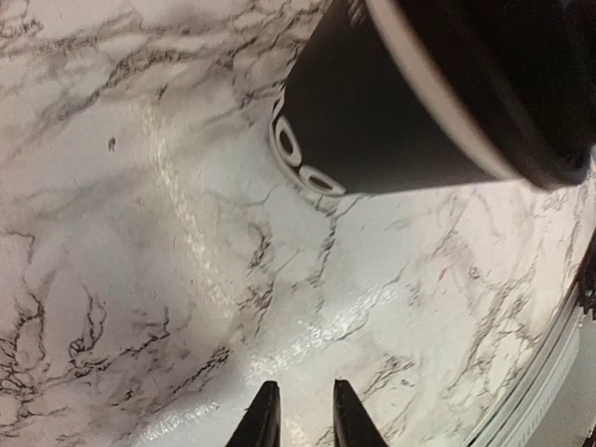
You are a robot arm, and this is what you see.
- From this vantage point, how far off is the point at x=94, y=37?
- 4.2 inches
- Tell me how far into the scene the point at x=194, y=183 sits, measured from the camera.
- 4.9 inches
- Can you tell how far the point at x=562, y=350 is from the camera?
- 10.9 inches
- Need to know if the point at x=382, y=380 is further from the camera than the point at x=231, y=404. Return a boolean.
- true
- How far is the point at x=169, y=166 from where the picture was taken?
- 4.8 inches
